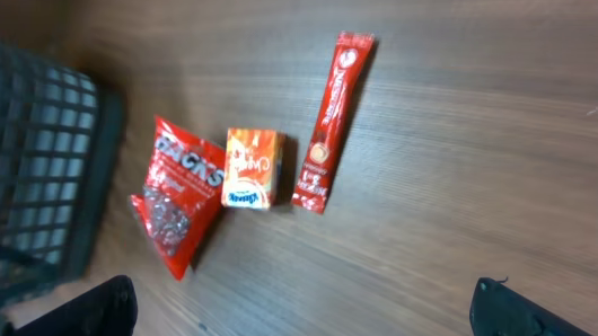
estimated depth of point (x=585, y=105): 21.8 centimeters
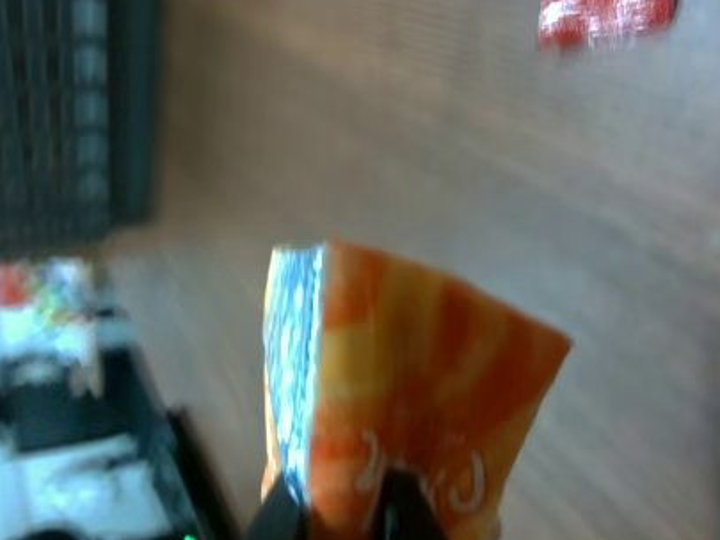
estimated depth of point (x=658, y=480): 14.2 centimeters
